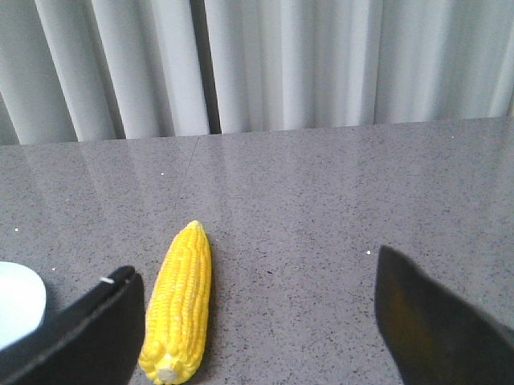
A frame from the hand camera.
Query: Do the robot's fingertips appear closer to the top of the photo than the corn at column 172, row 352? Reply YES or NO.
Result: YES
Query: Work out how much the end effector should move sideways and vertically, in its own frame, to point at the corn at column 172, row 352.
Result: 0.062 meters to the left / 0.140 meters down
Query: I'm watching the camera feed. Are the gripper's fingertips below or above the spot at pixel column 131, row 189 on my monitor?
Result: below
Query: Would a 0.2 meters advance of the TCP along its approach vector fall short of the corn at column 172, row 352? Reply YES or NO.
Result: NO
